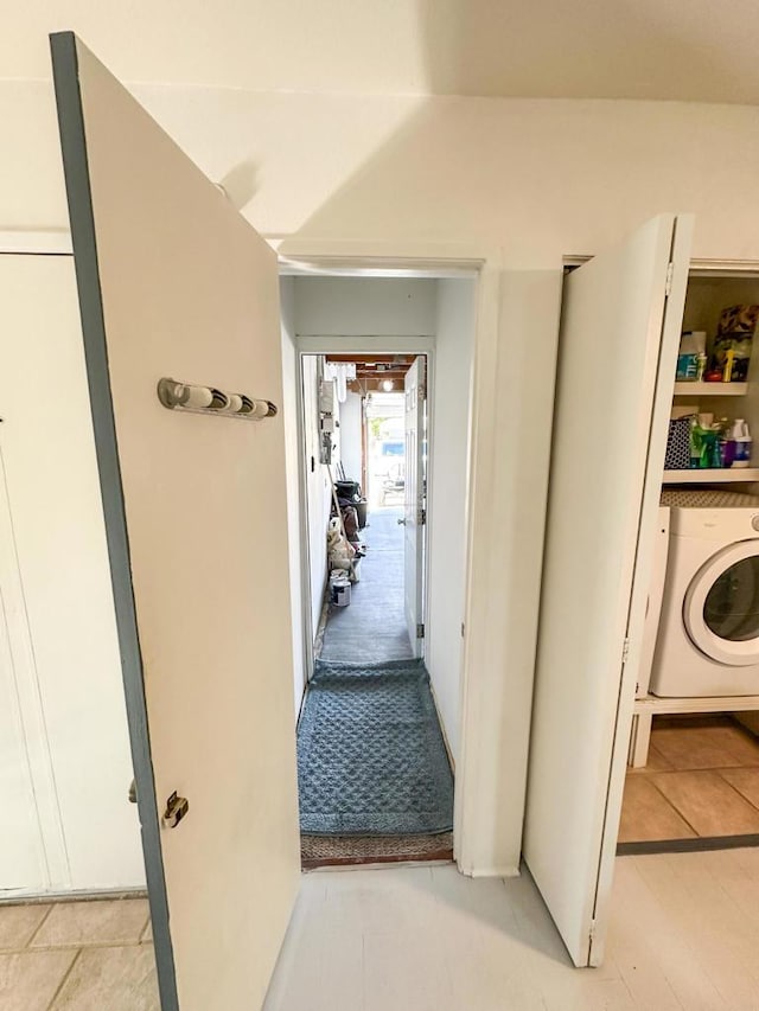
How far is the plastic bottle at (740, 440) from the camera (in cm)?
198.4
